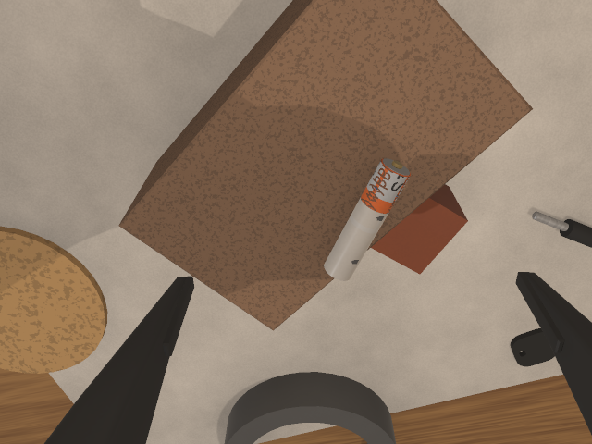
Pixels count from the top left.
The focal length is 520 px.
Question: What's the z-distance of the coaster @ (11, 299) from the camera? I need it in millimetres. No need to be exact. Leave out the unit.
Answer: 266

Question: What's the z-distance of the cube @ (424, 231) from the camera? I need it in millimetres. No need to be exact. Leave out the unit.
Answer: 212

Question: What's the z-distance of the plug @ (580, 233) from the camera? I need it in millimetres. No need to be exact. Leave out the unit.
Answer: 238

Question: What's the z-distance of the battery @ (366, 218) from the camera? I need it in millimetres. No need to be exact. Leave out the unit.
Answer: 167

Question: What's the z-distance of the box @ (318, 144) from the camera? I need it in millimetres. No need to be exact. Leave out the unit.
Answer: 166

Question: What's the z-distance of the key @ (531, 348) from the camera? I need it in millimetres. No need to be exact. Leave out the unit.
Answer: 281

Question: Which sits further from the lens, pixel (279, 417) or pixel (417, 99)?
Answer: pixel (279, 417)

